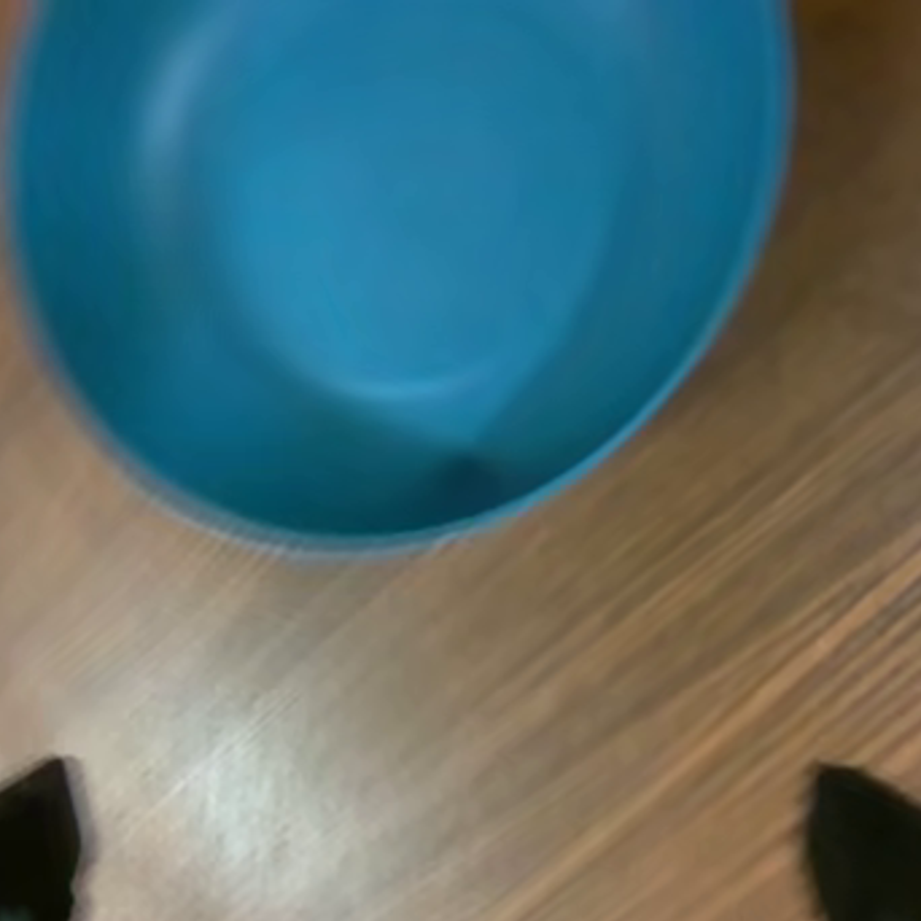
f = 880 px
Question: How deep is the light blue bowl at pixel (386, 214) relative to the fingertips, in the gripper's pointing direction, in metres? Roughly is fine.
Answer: Approximately 0.19 m.

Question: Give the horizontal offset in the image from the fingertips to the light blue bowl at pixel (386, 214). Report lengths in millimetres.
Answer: 25 mm to the left.

